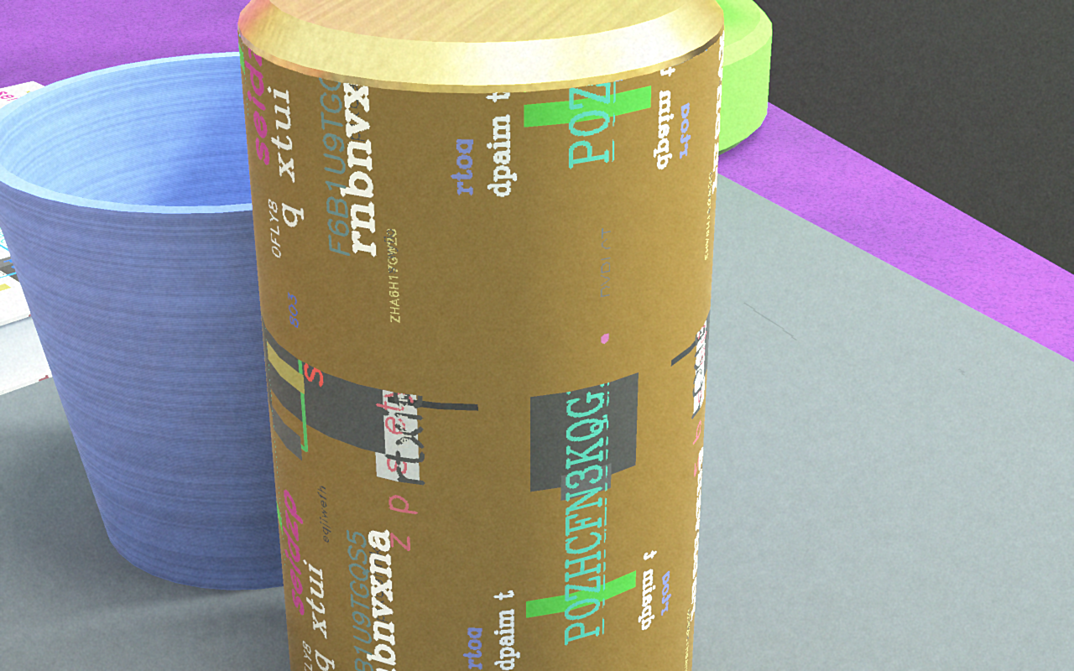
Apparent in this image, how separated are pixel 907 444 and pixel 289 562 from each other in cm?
15.8

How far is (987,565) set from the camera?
31.2cm

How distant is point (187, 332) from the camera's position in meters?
0.27

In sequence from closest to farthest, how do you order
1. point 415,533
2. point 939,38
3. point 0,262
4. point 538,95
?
1. point 538,95
2. point 415,533
3. point 0,262
4. point 939,38

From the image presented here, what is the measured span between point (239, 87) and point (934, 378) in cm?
17.1

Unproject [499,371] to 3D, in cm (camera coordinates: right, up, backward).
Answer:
(-0.5, -0.5, -21.2)

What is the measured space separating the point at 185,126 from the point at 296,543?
0.407ft

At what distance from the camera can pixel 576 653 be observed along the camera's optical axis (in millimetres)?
235

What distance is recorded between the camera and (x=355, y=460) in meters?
0.22

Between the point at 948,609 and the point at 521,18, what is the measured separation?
151mm

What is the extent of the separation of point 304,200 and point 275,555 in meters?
0.11

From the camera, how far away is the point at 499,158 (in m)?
0.20

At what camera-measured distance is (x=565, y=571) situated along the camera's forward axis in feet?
0.75

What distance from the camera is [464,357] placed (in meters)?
0.21

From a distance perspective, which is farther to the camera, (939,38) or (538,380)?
(939,38)

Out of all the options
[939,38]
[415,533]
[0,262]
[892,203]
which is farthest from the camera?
[939,38]

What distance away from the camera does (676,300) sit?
222 millimetres

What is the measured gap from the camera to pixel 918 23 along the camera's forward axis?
92.0cm

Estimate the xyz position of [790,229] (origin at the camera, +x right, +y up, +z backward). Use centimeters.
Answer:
(7.1, 3.0, -46.2)

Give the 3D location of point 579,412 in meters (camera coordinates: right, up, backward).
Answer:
(0.006, -0.010, -0.217)

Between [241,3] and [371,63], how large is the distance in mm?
507

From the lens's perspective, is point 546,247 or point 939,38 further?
point 939,38
